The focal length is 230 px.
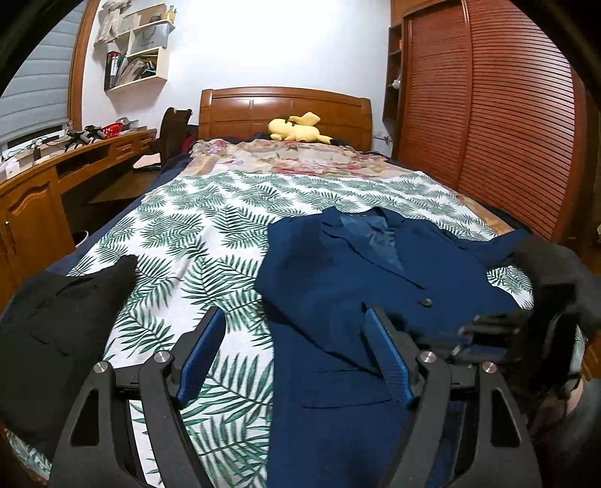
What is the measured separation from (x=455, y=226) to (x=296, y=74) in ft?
5.564

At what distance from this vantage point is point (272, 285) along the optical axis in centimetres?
29.7

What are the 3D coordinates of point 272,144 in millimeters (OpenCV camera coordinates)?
(-149, -705, 1388)

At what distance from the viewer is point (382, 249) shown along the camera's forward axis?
0.440 m

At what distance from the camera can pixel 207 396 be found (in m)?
0.180

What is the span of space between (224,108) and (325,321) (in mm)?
1787

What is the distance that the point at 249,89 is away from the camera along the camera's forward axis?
1.456 m

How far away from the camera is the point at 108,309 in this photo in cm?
22.2

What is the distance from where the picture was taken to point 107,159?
917 mm

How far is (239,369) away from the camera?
0.216 metres

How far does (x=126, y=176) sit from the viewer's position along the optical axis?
3.626 feet

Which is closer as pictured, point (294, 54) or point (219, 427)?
point (219, 427)

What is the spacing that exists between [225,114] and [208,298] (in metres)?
1.680

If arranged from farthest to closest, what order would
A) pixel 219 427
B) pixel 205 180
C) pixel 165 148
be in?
pixel 165 148 → pixel 205 180 → pixel 219 427

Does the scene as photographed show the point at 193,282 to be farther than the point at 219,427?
Yes

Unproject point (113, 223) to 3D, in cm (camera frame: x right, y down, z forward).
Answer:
(-50.2, -8.2, 49.5)

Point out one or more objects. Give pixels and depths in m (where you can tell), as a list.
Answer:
- slatted wardrobe (488,113)
- leaf-print bedspread (195,240): 0.408 m
- navy blue jacket (338,300): 0.303 m
- wooden headboard (286,109): 1.542 m
- wooden desk (45,188)
- yellow plush toy (297,130): 1.477 m

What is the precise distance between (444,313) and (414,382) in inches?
11.25
